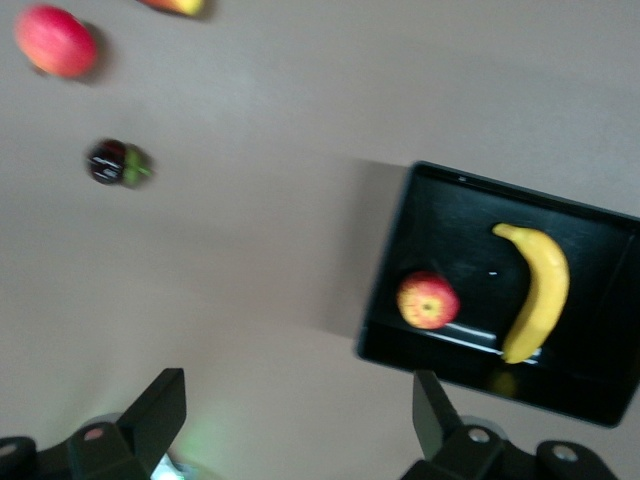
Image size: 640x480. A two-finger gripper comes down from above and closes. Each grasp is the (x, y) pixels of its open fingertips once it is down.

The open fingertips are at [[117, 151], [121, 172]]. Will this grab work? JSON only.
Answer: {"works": false, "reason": "too_narrow"}

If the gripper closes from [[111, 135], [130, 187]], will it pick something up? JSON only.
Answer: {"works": true}

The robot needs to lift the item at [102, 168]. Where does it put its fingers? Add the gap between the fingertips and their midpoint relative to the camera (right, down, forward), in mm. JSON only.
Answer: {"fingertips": [[115, 132], [123, 191]], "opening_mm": 80, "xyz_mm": [-280, -113, 529]}

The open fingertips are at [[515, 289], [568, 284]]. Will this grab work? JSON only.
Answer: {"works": true}

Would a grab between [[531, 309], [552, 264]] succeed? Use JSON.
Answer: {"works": false, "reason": "too_narrow"}

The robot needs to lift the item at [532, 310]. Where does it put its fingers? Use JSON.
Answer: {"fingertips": [[513, 292], [569, 287]]}

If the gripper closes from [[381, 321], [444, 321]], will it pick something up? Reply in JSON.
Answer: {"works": false, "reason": "slips"}

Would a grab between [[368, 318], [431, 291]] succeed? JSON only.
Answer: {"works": false, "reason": "finger_hits_object"}

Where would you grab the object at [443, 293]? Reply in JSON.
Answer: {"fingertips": [[393, 308], [459, 284]]}

